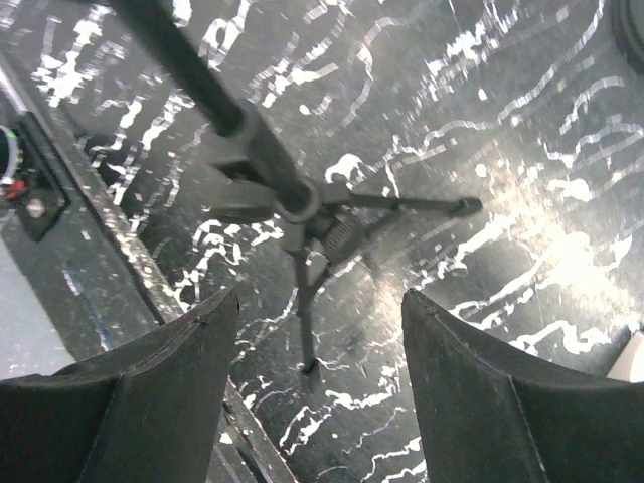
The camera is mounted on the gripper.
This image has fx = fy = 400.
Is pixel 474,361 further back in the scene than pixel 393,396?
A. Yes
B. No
B
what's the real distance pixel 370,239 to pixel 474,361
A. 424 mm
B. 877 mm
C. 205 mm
C
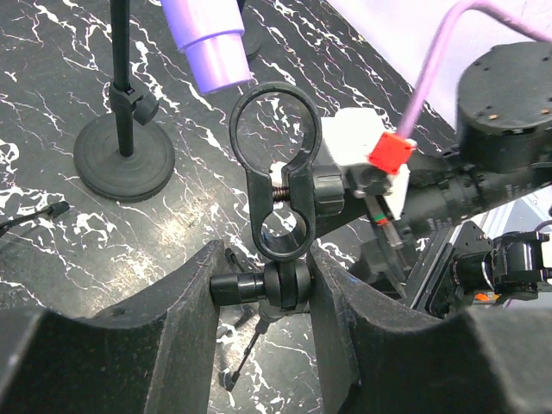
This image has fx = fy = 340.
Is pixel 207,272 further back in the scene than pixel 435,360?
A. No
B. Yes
B
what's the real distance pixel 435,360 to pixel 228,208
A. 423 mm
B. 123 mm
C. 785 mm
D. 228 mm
A
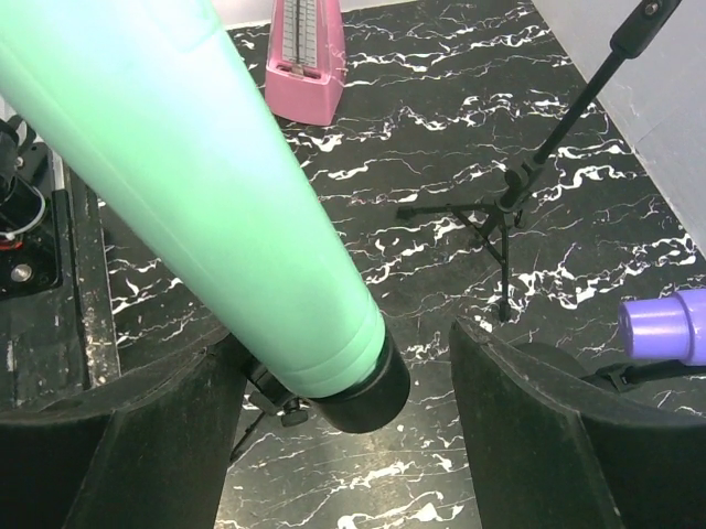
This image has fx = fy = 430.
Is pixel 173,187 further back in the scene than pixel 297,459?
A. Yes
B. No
B
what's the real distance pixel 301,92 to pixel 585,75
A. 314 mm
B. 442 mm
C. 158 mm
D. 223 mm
B
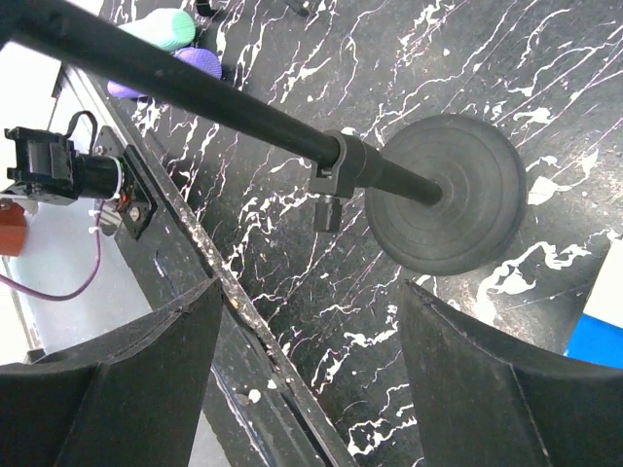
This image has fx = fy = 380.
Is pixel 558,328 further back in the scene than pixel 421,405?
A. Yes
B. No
A
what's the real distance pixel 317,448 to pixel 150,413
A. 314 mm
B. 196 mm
A
